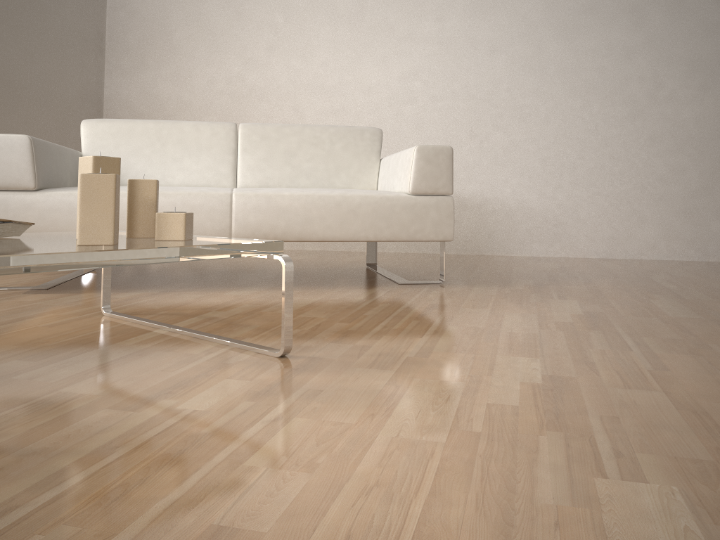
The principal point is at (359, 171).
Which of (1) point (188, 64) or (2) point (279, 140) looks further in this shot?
(1) point (188, 64)

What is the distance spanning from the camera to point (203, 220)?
2.32 metres

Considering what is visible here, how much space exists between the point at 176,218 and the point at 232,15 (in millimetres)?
3726

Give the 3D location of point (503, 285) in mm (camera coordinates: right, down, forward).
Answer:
(599, 476, 2564)

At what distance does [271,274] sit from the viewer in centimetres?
291

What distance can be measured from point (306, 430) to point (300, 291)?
1.46 m

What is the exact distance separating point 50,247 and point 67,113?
393 cm

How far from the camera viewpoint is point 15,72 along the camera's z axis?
4.16 m

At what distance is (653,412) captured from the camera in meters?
0.99

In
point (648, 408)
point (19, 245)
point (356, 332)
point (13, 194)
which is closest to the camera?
point (648, 408)

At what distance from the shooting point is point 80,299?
2.10 meters

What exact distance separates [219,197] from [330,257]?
1.64 m

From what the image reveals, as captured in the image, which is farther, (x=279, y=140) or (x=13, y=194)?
(x=279, y=140)

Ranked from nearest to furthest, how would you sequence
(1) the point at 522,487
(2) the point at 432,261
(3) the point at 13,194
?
(1) the point at 522,487
(3) the point at 13,194
(2) the point at 432,261

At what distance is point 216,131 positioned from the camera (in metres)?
3.00

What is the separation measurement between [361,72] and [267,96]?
0.75 m

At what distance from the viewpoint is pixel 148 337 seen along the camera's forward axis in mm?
1517

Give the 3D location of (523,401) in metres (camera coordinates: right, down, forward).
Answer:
(0.28, 0.39, 1.04)

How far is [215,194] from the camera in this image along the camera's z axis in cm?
234

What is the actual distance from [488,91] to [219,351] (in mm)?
3237

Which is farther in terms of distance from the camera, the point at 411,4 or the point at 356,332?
the point at 411,4

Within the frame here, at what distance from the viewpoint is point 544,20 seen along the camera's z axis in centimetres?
416

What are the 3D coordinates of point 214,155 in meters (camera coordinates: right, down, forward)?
(-0.70, -0.08, 2.95)
